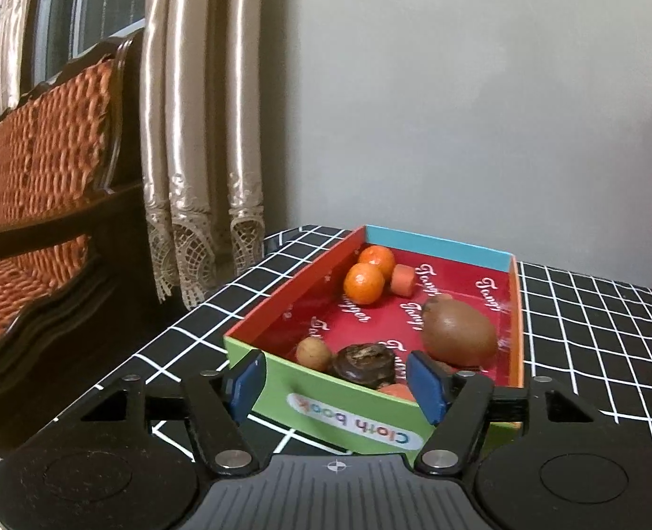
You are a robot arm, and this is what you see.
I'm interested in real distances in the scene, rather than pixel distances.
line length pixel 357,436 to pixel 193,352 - 15.8 centimetres
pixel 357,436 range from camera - 17.7 centimetres
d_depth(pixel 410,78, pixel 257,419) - 25.4 centimetres
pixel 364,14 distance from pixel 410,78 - 13.4 centimetres
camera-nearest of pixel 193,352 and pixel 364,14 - pixel 193,352
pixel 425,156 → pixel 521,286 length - 24.1 centimetres
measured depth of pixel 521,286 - 38.4 centimetres
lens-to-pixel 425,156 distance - 50.1 centimetres
